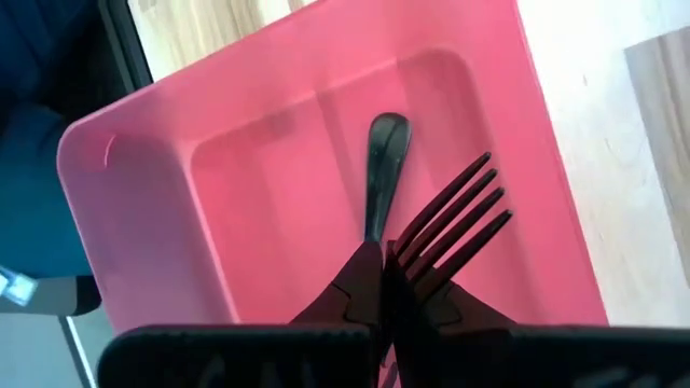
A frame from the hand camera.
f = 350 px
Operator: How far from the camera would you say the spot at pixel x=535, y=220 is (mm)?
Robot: around 154 mm
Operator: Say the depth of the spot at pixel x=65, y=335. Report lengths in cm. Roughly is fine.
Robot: around 134 cm
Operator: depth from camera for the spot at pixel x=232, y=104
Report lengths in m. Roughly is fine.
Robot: around 0.17 m
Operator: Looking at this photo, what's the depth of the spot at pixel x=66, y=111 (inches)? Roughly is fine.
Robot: around 21 in
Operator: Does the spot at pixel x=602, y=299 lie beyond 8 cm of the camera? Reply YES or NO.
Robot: YES
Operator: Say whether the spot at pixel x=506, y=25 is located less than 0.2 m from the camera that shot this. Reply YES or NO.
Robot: YES
